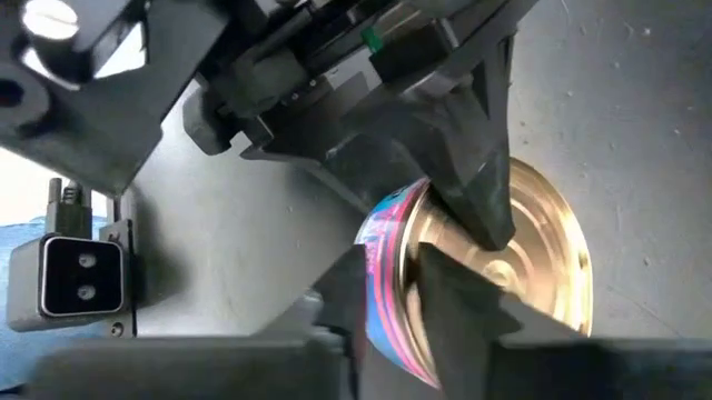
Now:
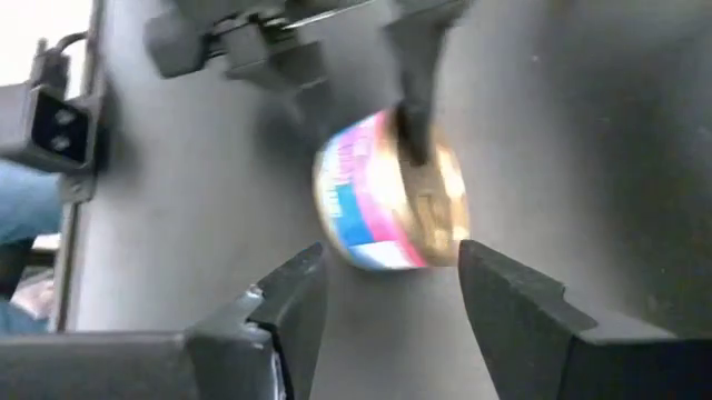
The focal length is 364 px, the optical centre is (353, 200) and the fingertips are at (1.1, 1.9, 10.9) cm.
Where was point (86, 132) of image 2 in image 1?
[118, 268]
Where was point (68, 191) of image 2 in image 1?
[111, 338]
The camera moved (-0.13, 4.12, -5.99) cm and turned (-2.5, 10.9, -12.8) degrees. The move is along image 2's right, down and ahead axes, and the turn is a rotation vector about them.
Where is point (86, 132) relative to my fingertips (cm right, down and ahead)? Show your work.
In image 1: (118, 268)
Lens distortion: small
Without the rotation = (118, 268) rotated by (2.5, -10.9, 12.8) degrees = (-3, 191)
Shift in x = -3 - 86 = -89 px
Pixels from centre = -3 - 353 = -356 px
Depth = (focal length × move right - pixels from centre × move ahead) / shift = (364 × (-0.13) - (-356) × (-5.99)) / (-89) = (-47.32 - 2132.44) / (-89) = -2179.76 / (-89) = 24.5 cm
Right of the camera ≈ -18.3 cm
Down from the camera ≈ -4.6 cm
Offset = (right, down, depth) - fingertips = (-18.3, -4.6, 24.5) - (1.1, 1.9, 10.9) = (-19.4, -6.5, 13.6) cm
Would closing now pinch that exact spot? no
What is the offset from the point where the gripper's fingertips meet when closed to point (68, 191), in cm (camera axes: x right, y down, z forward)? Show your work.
In image 1: (111, 338)
Lens distortion: small
Without the rotation = (111, 338) rotated by (2.5, -10.9, 12.8) degrees = (-29, 268)
Shift in x = -29 - 68 = -97 px
Pixels from centre = -29 - 353 = -382 px
Depth = (focal length × move right - pixels from centre × move ahead) / shift = (364 × (-0.13) - (-382) × (-5.99)) / (-97) = (-47.32 - 2288.18) / (-97) = -2335.5 / (-97) = 24.1 cm
Right of the camera ≈ -19.2 cm
Down from the camera ≈ -0.6 cm
Offset = (right, down, depth) - fingertips = (-19.2, -0.6, 24.1) - (1.1, 1.9, 10.9) = (-20.3, -2.5, 13.2) cm
Would closing now pinch that exact spot? no
